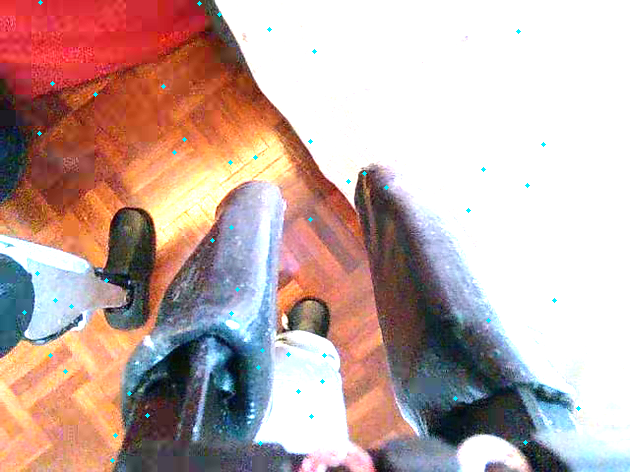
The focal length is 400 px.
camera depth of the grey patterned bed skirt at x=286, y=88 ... 38.1 cm
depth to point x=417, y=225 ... 6.8 cm
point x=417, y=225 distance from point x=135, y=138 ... 67.9 cm
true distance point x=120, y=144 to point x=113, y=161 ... 3.2 cm
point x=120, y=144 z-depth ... 65.1 cm
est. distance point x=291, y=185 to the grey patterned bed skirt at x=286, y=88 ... 27.7 cm
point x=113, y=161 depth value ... 65.2 cm
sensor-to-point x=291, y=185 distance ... 65.0 cm
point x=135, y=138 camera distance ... 65.1 cm
